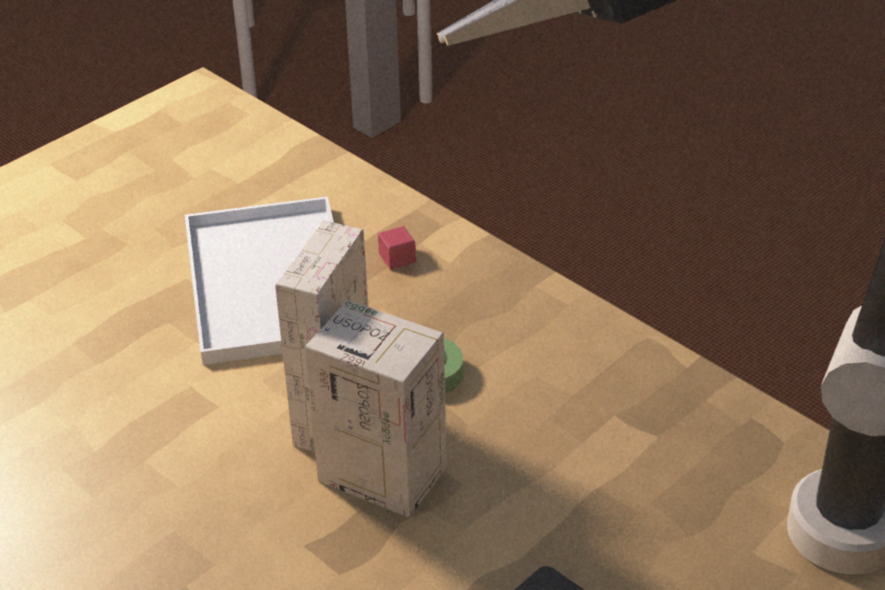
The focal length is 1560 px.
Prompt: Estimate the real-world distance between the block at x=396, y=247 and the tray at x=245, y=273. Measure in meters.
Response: 0.15 meters

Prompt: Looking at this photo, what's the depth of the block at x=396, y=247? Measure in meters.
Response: 1.53 meters

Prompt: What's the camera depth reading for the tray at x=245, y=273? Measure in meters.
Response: 1.54 meters

